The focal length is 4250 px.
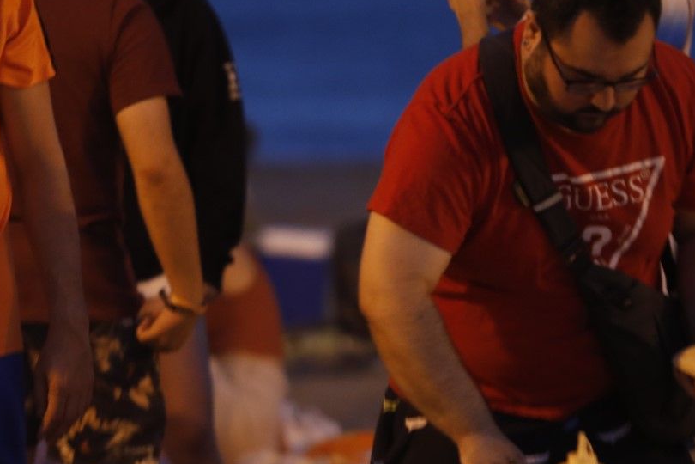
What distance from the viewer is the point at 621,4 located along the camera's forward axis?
6.91m

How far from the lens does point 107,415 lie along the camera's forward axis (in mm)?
9216

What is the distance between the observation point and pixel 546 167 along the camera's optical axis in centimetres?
735

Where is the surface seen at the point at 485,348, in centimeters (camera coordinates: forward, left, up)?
(762, -25, -21)

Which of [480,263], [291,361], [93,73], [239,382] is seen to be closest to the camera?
[480,263]

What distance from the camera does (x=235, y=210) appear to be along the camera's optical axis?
1045 centimetres

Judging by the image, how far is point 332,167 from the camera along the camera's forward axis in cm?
5158

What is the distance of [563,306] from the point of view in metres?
7.55

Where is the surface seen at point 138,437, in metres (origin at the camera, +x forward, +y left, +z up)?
(9.19, 0.45, -0.45)

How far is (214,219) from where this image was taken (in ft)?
34.0

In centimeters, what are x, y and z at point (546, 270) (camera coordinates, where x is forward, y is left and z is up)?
(751, -35, -7)

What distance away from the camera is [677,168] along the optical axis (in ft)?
25.2

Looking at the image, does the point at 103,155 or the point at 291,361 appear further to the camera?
the point at 291,361

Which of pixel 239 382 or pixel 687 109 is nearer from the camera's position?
pixel 687 109

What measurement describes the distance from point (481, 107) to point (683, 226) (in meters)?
0.76

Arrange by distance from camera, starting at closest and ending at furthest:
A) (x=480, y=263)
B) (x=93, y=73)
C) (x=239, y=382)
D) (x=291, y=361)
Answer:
(x=480, y=263) < (x=93, y=73) < (x=239, y=382) < (x=291, y=361)

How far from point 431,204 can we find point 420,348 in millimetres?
248

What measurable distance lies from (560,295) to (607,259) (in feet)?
0.35

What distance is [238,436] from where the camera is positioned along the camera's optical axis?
1490 centimetres

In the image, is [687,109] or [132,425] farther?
[132,425]

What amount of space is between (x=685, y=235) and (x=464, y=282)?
1.83 feet

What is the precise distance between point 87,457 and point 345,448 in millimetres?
6811

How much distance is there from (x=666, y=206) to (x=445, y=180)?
22.1 inches
